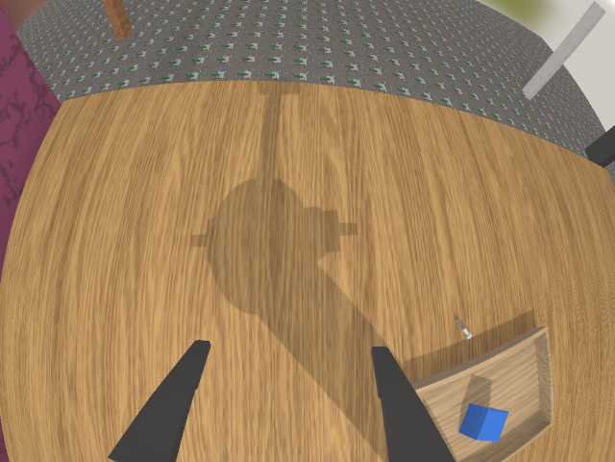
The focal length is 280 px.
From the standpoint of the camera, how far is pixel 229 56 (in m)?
1.463

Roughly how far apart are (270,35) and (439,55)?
1356 mm

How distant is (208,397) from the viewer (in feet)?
0.574

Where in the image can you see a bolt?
[464,329]

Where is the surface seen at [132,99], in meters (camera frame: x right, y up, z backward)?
(-0.210, 0.157, -0.260)

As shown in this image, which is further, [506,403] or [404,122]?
[404,122]

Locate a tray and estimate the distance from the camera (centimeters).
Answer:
[498, 389], 19.4 centimeters

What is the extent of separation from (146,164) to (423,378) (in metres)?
0.319

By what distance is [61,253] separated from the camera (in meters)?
0.193

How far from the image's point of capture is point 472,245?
24.4 cm

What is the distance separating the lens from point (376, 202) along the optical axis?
0.808ft

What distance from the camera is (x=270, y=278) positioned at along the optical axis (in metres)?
0.213

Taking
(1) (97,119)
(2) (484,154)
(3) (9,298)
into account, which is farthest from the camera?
(2) (484,154)

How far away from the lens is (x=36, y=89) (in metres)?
0.206

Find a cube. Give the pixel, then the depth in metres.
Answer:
[483,423], 0.157 metres

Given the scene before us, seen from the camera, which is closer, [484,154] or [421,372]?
[421,372]

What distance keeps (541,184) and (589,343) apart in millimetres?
245

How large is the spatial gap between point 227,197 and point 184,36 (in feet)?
6.771

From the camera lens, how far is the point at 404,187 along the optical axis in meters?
0.256

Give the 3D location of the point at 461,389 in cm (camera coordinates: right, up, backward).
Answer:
(13.7, -14.1, -19.3)
